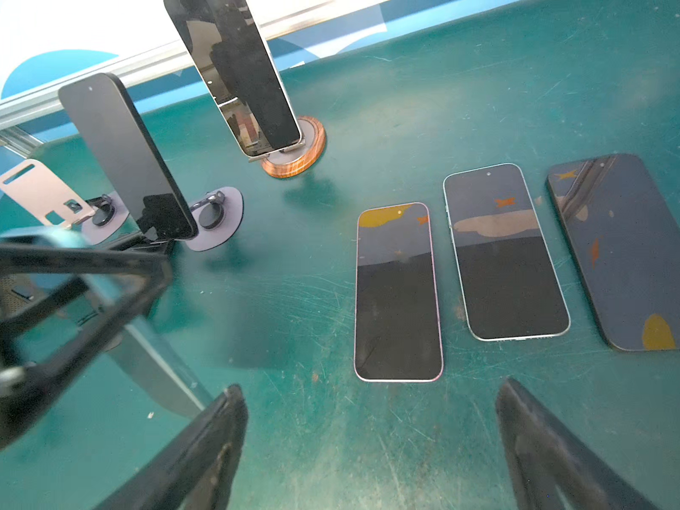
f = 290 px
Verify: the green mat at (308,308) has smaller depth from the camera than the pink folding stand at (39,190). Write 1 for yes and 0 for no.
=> 1
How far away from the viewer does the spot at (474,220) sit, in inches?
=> 9.8
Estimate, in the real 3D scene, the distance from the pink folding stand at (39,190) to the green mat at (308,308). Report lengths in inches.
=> 14.6
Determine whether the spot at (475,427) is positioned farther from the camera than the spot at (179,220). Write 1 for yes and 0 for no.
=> 0
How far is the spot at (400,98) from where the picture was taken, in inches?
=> 13.6
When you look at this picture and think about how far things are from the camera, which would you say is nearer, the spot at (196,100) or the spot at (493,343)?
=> spot at (493,343)
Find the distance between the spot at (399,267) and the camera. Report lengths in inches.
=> 10.1
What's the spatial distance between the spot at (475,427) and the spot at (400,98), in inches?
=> 13.0
